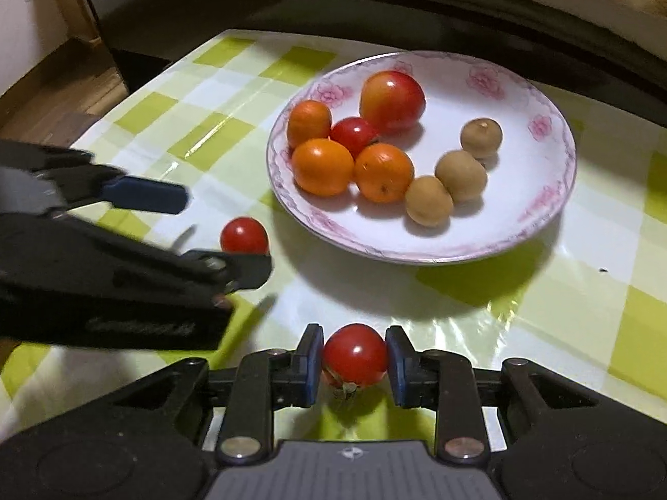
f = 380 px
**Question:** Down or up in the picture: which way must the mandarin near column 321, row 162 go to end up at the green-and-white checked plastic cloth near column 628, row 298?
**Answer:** down

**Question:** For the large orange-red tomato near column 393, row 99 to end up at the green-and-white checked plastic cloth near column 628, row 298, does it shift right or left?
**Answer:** right

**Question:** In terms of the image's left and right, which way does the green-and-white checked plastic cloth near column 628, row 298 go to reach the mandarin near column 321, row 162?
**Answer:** left

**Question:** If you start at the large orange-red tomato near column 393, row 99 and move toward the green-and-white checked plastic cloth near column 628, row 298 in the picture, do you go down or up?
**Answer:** down

